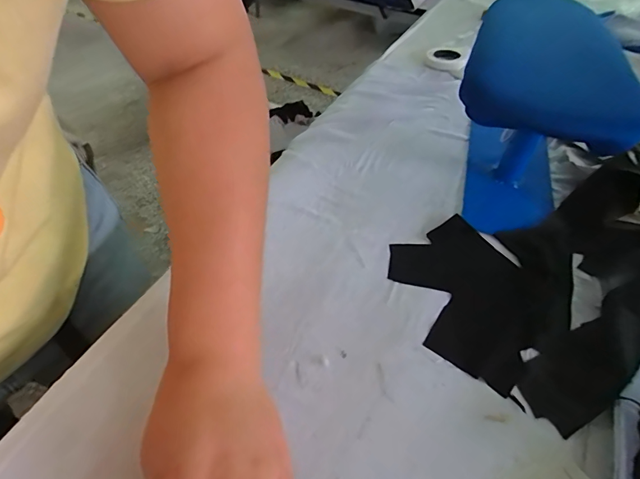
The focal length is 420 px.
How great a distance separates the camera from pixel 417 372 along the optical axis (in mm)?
304

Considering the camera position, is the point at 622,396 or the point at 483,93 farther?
the point at 483,93

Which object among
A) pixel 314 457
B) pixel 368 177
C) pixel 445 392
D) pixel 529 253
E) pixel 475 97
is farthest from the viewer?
pixel 368 177

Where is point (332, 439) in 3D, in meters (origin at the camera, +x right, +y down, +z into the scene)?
(0.008, 0.127, 0.272)

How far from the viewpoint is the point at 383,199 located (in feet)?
1.385

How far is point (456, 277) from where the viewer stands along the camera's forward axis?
1.183 ft

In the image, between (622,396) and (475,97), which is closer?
(622,396)

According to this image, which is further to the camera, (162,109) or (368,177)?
(368,177)

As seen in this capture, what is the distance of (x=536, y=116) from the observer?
0.303 metres

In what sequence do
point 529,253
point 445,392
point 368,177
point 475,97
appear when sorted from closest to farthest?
point 445,392 → point 475,97 → point 529,253 → point 368,177

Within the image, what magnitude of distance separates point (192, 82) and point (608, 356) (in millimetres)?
344

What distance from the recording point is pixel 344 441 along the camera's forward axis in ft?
0.892

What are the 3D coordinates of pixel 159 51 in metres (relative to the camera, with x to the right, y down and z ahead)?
(-0.098, -0.116, 0.258)

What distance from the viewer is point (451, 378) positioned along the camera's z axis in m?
0.299

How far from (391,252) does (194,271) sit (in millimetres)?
182

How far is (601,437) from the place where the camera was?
0.269 m

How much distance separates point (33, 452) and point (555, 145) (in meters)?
0.546

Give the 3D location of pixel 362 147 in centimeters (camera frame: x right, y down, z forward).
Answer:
(4.8, -10.3, 47.1)

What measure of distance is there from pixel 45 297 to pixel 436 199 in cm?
35.9

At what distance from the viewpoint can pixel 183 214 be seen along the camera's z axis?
0.878ft

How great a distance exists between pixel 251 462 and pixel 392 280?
18.3 cm

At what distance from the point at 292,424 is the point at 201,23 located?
25.5 centimetres

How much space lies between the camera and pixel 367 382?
299 millimetres
